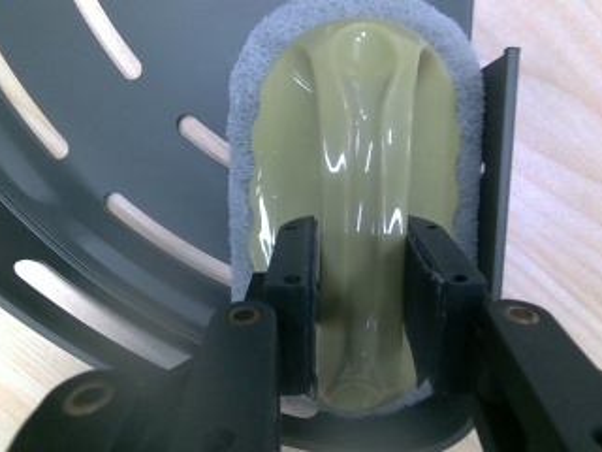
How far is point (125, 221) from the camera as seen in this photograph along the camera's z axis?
0.516ft

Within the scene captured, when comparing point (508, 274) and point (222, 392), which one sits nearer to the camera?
point (222, 392)

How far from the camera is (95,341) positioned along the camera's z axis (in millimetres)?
134

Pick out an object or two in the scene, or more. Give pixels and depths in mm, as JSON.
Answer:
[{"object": "yellow-green scrubber", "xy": [356, 113], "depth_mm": 90}]

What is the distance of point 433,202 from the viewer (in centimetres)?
11.1

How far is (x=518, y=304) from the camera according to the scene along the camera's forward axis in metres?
0.071

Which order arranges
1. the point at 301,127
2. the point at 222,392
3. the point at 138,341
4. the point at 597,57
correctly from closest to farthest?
the point at 222,392, the point at 301,127, the point at 597,57, the point at 138,341

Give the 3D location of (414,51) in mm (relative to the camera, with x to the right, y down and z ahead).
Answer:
(26, -40, 92)

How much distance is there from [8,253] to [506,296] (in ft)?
0.588

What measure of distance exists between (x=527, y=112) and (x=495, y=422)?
11.9cm

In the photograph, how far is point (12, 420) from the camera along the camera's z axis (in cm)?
17.5

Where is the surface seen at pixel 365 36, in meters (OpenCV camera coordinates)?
(0.015, -0.042, 0.091)

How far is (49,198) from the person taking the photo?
15.7 cm

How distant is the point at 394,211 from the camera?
0.298 feet

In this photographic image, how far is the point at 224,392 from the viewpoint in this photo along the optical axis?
0.054 meters

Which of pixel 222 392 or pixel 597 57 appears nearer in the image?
pixel 222 392

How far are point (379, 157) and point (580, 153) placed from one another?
10.2cm
